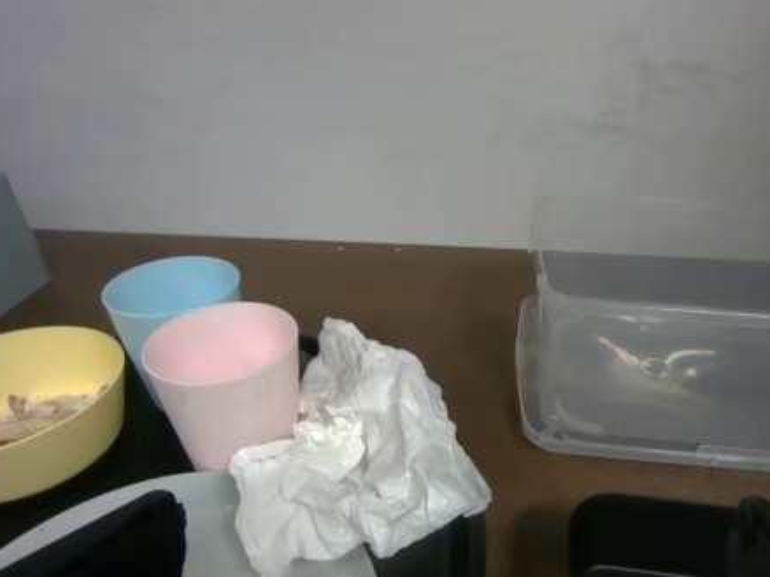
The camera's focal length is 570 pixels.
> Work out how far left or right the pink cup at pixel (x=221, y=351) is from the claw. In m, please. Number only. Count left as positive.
+0.134
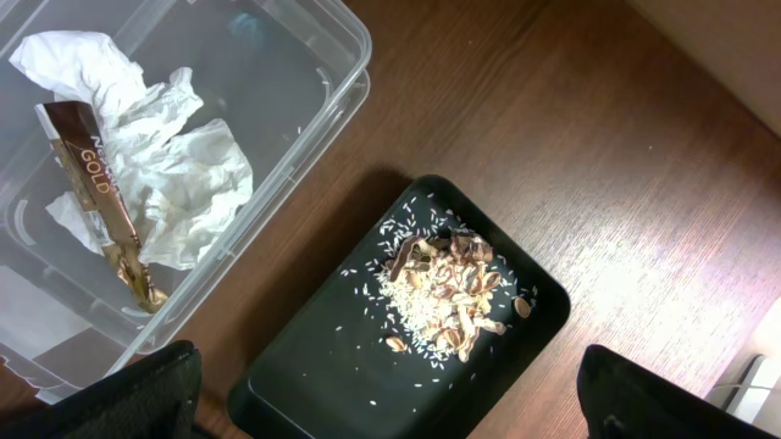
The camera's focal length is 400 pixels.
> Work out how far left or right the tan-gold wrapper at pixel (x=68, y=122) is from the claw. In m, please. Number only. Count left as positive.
+0.226
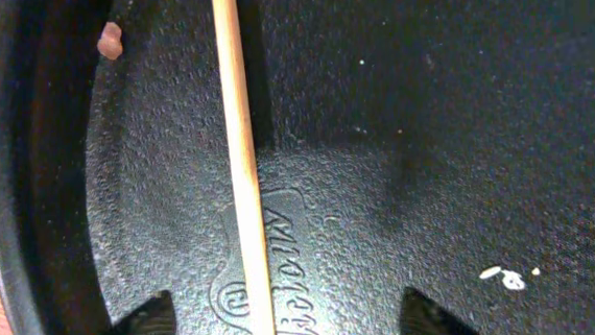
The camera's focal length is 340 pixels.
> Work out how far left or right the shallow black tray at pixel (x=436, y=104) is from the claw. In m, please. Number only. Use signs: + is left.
-0.045
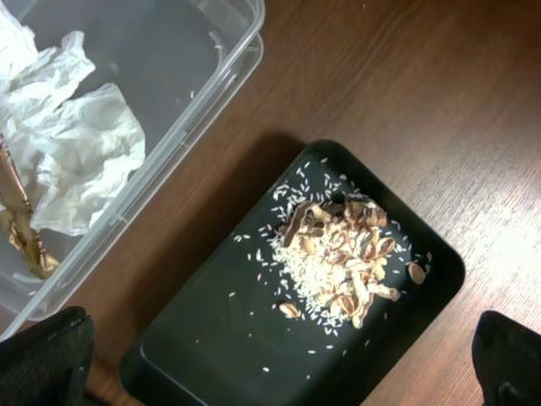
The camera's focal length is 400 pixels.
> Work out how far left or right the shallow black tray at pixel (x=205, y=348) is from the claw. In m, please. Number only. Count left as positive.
+0.070
